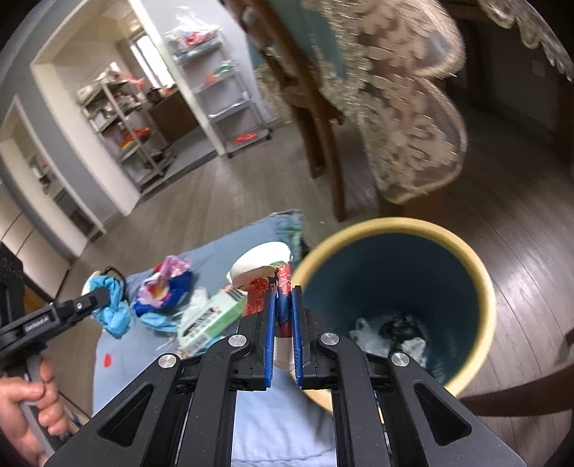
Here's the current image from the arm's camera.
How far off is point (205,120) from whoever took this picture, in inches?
57.4
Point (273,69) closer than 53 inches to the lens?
Yes
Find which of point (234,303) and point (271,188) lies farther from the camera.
point (271,188)
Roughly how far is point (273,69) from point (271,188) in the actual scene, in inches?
20.5
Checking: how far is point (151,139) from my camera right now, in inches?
85.6
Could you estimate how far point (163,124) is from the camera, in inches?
112.2
